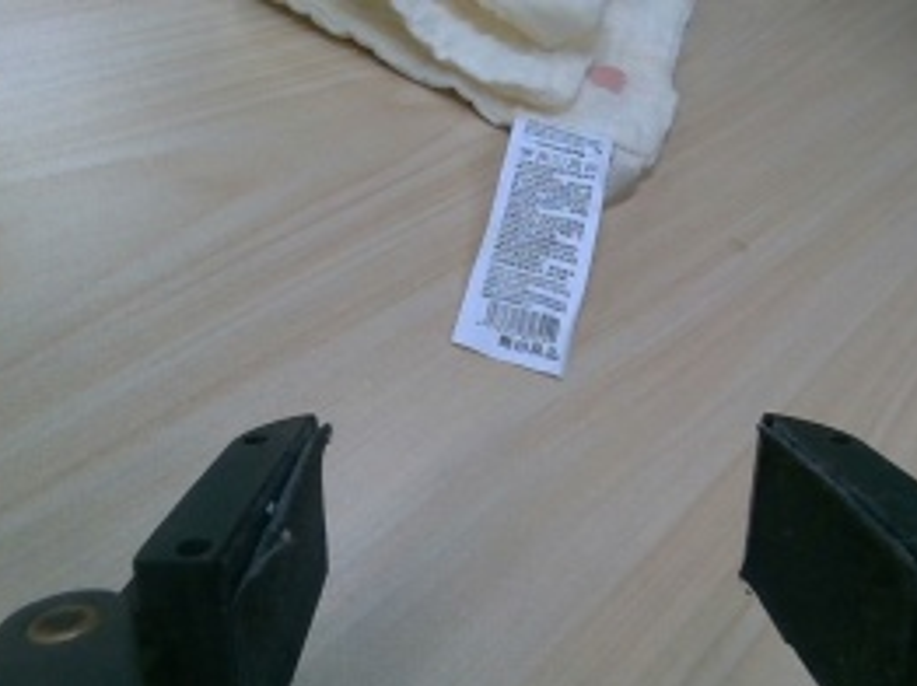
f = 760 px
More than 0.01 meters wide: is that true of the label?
yes
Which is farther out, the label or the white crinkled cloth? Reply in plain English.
For the label versus the white crinkled cloth, the deeper object is the white crinkled cloth.
